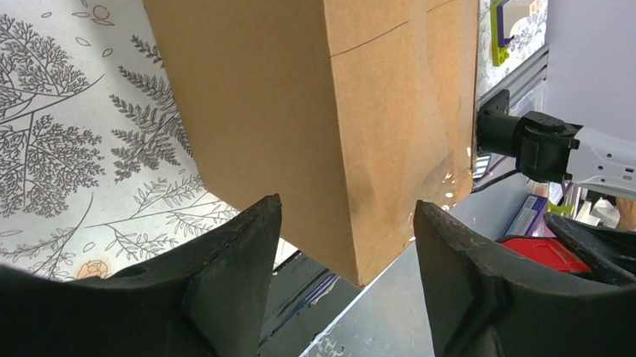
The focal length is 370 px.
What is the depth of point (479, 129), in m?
0.577
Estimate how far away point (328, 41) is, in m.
0.122
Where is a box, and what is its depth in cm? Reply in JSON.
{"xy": [319, 44], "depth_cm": 12.6}
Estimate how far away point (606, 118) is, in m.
0.757
